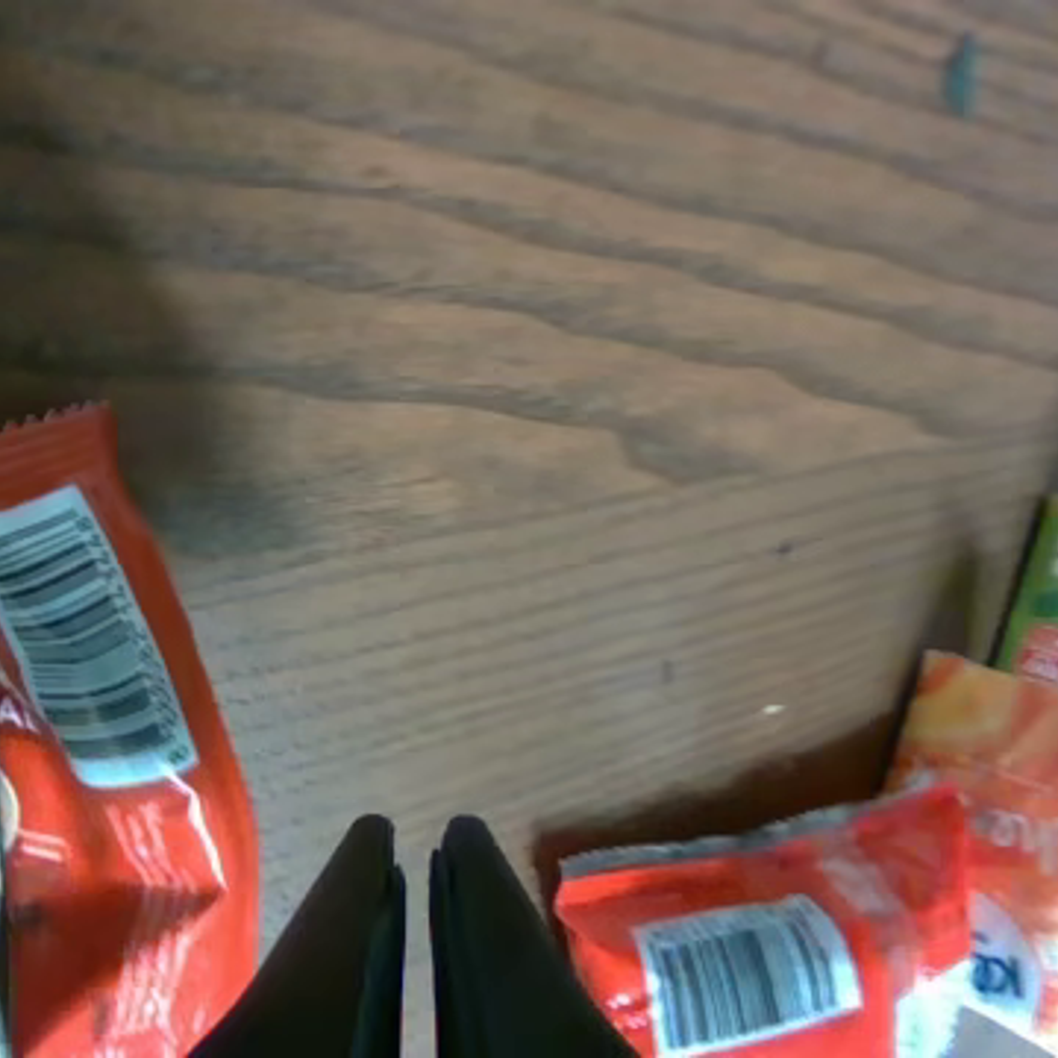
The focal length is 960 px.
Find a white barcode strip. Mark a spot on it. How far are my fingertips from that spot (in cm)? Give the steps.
Where the fingertips would meet: pixel (397, 867), depth ~ 9.5 cm
White barcode strip: pixel (42, 559), depth ~ 10.0 cm
Forward = object depth - fingertip depth = 10.0 - 9.5 = 0.5 cm
Right of the fingertips ~ -3.7 cm
Down from the fingertips ~ -3.0 cm
Distance = sqrt(forward**2 + right**2 + down**2) = sqrt(0.5**2 + (-3.7)**2 + (-3.0)**2) = 4.8 cm
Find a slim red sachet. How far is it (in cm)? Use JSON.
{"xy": [121, 797], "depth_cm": 11.0}
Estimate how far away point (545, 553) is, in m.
0.159
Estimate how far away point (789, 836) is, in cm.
19.3
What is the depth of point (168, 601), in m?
0.116
